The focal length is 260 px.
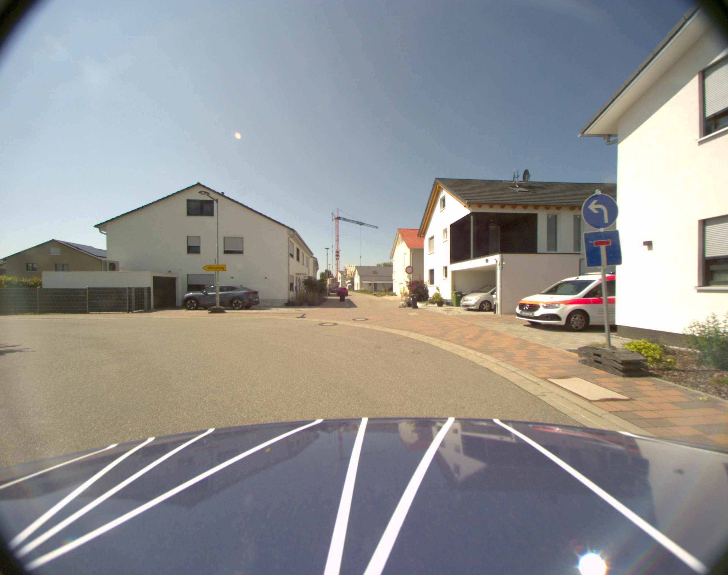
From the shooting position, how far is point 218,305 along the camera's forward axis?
46.7ft

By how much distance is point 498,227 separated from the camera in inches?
740

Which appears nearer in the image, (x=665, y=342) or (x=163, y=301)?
(x=665, y=342)

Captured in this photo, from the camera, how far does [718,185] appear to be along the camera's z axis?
487cm

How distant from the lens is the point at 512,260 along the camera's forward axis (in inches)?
496

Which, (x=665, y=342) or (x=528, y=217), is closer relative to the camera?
(x=665, y=342)

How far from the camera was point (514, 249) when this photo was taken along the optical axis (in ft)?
58.7

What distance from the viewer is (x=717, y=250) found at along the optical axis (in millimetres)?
4979

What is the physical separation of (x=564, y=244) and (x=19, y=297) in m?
31.5

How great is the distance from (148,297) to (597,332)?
22445 millimetres

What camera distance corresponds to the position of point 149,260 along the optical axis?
1882 centimetres

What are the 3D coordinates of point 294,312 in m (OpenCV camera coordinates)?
(-4.40, 1.36, 15.90)

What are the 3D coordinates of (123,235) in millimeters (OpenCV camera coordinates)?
(-17596, -4015, 18590)

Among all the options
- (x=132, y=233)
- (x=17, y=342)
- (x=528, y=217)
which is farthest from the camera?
(x=132, y=233)

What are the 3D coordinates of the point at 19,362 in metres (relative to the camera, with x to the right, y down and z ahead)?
(-8.20, 1.72, 6.06)

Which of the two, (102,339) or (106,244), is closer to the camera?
(102,339)

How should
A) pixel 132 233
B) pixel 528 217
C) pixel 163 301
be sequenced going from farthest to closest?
pixel 132 233
pixel 163 301
pixel 528 217

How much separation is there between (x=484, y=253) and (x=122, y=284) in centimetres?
2405

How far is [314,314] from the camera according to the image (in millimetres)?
14158

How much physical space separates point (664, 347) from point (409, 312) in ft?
35.2

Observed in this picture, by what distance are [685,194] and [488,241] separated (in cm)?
1344

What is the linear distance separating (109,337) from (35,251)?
2236 inches

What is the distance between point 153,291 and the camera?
16.7 m
